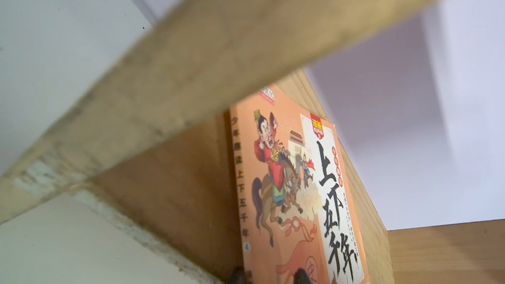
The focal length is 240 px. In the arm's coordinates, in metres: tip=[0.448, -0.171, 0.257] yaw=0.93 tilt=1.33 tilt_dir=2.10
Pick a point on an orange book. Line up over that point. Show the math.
Orange book: at (299, 225)
Spot straight below the gripper: (269, 277)
Offset right in the picture ≈ 0.022 m
Offset up in the picture ≈ 0.025 m
Picture right, in the arm's axes = (cos(yaw), sin(yaw)) = (cos(0.93), sin(0.93)) = (0.598, 0.802)
Picture up, in the arm's axes = (-sin(yaw), cos(yaw)) = (-0.802, 0.598)
Move = offset right * picture right + offset up * picture up = 0.022 * (0.598, 0.802) + 0.025 * (-0.802, 0.598) = (-0.007, 0.033) m
Target = tip + move = (0.448, -0.171) + (-0.007, 0.033) = (0.441, -0.138) m
Length of the move = sqrt((-0.007)^2 + 0.033^2) = 0.034 m
Already lined up (within 0.02 m)? 0.034 >= 0.02, so no
